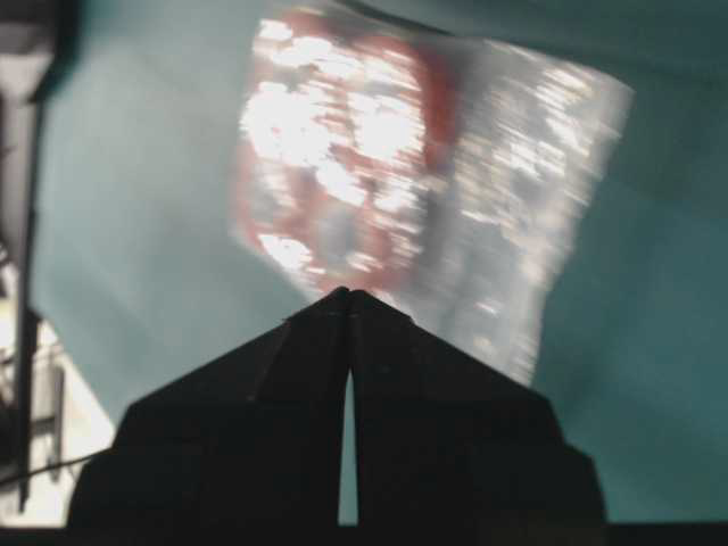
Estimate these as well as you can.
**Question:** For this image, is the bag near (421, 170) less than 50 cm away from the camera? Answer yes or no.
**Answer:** Yes

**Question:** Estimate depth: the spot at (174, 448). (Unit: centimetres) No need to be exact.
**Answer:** 8 cm

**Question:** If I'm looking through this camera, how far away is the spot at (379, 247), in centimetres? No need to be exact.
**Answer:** 33 cm

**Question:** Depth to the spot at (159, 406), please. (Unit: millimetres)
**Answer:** 89 mm

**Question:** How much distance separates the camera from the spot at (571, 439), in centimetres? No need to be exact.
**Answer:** 27 cm

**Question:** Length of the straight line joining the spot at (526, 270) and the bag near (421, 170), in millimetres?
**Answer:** 66 mm

